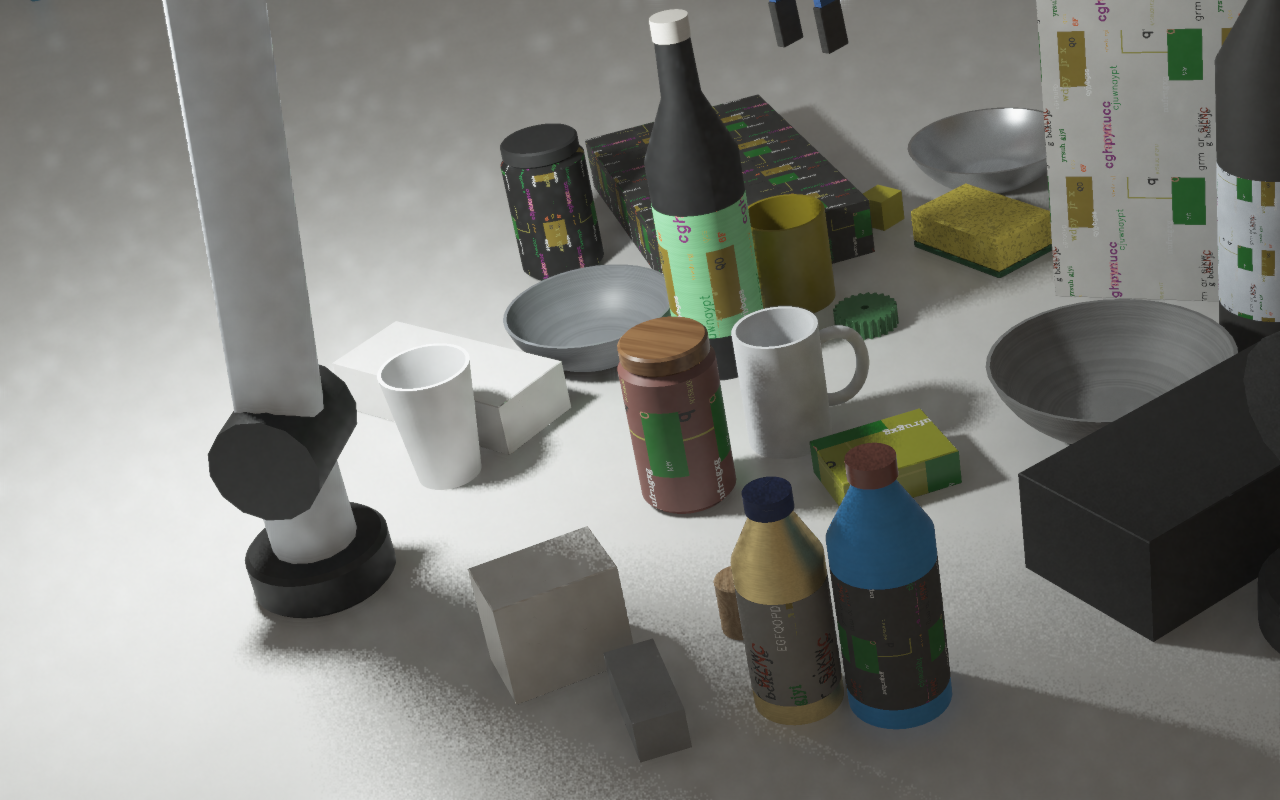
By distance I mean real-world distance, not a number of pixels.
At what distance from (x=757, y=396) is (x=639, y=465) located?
106mm

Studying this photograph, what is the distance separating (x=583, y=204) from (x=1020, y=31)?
0.66m

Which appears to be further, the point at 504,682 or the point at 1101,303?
the point at 1101,303

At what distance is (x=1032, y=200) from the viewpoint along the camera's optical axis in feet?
5.78

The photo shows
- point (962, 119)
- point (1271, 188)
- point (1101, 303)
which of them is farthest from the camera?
point (962, 119)

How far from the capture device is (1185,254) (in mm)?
1533

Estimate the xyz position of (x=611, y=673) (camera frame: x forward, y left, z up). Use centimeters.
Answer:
(120.7, 1.8, -17.3)

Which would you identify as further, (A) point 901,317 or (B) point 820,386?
(A) point 901,317

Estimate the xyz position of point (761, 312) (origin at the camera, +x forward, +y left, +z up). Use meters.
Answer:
(1.454, -0.093, 0.067)

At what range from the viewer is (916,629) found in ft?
3.70

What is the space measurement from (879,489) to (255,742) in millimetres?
457

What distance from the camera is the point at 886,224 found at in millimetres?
1758

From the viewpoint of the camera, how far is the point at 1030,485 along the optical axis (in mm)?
1236

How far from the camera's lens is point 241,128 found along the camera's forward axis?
1.20 m

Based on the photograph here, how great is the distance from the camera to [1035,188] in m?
1.78

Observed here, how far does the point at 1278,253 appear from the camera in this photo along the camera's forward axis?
4.577 feet

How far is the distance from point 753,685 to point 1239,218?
527 mm
